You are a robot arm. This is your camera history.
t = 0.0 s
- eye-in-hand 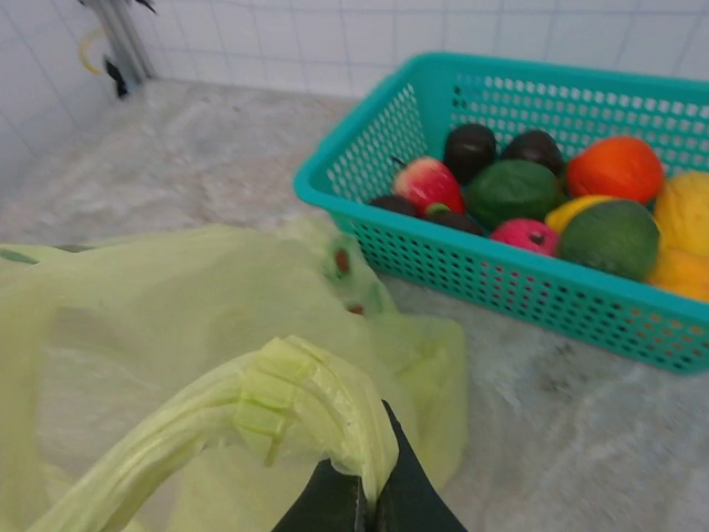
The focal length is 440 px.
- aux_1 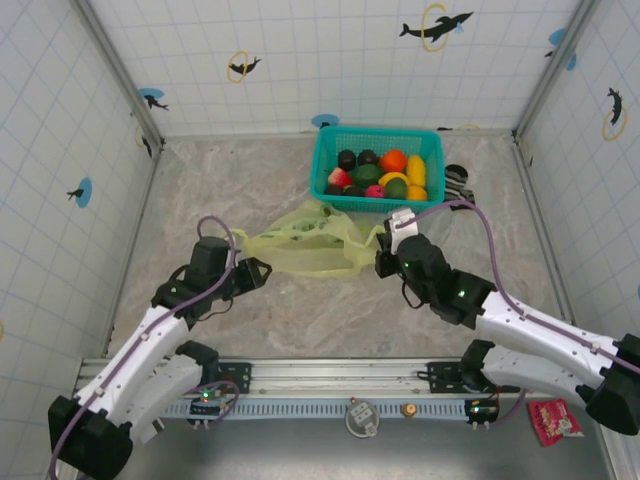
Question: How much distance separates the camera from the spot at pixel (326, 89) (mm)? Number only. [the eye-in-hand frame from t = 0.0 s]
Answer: 678

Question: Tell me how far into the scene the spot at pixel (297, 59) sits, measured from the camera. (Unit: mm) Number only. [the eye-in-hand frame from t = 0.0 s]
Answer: 660

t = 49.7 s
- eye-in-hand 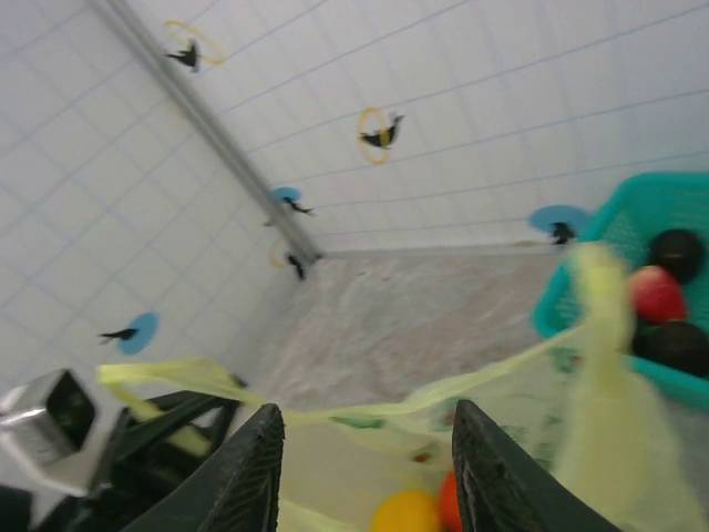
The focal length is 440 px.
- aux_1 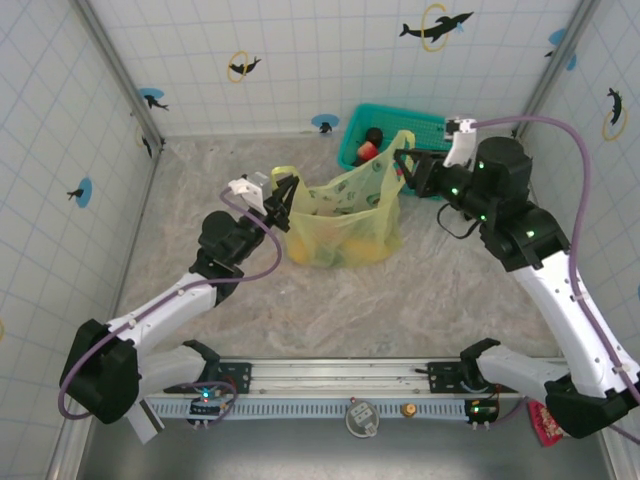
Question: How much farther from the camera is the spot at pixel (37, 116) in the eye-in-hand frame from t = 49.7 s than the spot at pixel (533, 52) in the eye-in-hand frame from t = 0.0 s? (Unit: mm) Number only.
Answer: 131

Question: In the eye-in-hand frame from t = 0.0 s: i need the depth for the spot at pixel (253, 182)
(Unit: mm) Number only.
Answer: 521

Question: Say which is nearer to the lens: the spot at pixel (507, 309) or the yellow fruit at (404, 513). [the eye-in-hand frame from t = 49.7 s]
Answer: yellow fruit at (404, 513)

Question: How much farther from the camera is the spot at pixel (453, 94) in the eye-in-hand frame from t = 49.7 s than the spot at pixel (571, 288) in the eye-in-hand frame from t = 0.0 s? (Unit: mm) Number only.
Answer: 309

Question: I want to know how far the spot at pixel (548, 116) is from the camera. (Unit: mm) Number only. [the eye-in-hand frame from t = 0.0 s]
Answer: 432

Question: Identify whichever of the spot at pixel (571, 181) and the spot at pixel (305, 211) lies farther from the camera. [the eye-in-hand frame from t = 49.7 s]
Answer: spot at pixel (305, 211)

